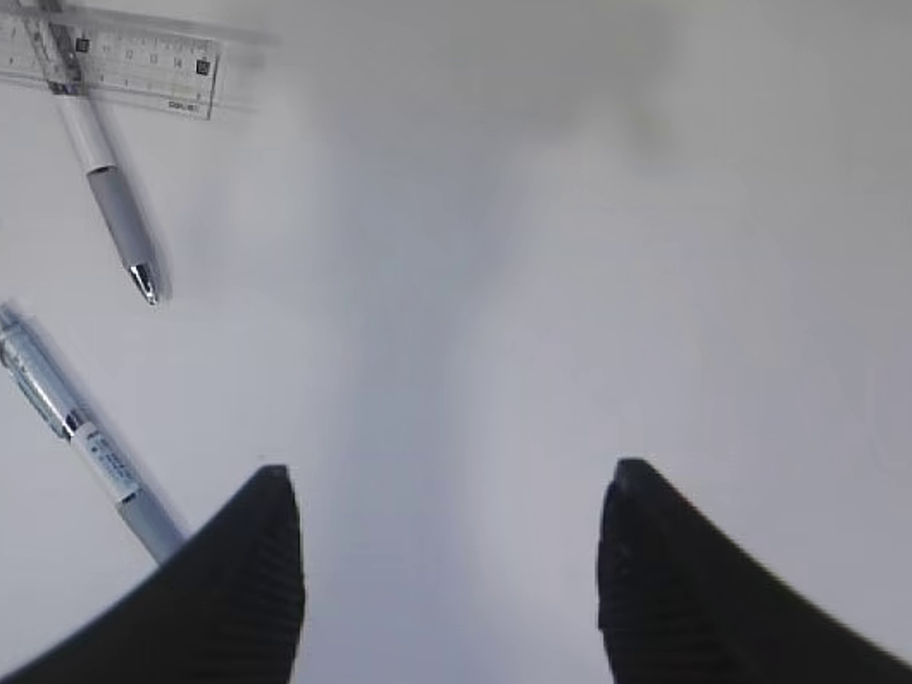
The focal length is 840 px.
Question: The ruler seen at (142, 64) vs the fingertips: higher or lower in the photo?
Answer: Higher

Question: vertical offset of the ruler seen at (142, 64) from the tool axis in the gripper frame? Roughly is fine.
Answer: Up: 24mm

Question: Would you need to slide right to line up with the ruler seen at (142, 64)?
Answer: No

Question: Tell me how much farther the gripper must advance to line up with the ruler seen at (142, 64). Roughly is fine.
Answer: 234mm

